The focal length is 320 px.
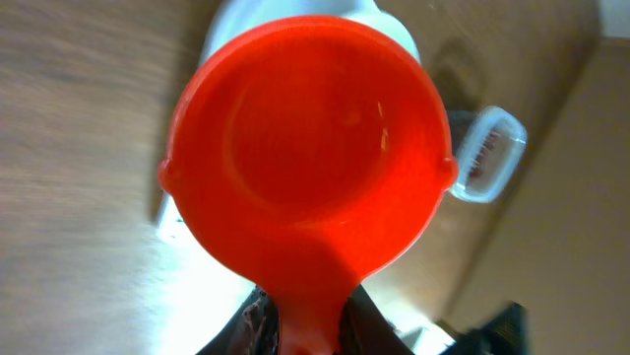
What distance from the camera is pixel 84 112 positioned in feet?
0.600

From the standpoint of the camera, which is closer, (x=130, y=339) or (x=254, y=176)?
(x=254, y=176)

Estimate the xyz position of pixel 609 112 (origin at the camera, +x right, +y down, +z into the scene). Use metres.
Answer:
(0.640, -0.141, 0.686)

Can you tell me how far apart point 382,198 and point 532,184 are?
848 mm

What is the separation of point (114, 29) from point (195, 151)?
153mm

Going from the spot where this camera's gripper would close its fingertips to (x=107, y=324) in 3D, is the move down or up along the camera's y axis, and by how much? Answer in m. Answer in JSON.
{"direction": "down", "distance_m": 0.082}

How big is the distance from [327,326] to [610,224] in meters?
0.849

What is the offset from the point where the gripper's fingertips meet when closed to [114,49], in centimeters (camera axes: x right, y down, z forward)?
(-11.3, -10.6, 8.4)

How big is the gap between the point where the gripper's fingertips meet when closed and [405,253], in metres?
0.481

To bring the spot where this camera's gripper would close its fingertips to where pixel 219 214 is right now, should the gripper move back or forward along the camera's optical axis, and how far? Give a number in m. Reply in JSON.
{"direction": "back", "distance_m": 0.019}

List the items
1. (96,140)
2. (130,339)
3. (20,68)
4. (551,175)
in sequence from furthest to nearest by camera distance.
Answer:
(551,175)
(130,339)
(96,140)
(20,68)

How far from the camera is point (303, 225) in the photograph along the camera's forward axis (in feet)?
0.280

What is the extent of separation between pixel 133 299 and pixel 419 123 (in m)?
0.272

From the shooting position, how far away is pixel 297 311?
72 mm

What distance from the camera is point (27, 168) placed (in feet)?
0.582

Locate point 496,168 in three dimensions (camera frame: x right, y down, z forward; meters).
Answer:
(0.274, -0.015, 0.479)

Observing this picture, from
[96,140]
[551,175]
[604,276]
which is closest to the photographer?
[96,140]

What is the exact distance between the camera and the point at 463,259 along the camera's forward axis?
0.765m

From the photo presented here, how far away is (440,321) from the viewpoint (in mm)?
869

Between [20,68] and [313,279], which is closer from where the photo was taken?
[313,279]

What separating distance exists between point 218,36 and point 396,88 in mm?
157

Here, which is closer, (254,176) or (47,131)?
(254,176)

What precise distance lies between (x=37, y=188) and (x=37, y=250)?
1.70 inches

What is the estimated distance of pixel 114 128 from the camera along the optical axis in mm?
196

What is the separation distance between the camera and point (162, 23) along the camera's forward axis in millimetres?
189

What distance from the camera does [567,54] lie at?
63.1cm

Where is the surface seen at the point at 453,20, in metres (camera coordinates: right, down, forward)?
(0.157, -0.179, 0.360)
